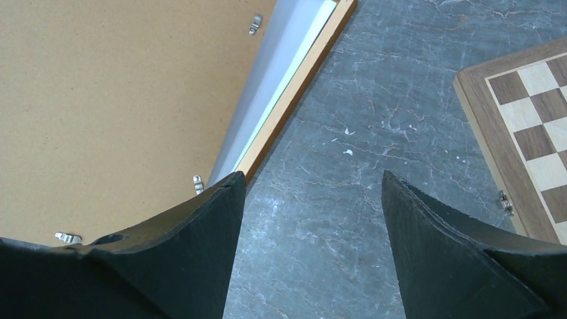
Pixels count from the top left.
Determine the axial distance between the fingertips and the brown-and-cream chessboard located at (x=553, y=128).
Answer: about 12.8 centimeters
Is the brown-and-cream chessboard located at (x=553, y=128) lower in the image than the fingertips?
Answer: no
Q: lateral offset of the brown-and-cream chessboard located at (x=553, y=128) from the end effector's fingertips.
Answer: 23.6 centimeters to the right
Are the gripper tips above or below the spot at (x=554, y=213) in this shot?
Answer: above
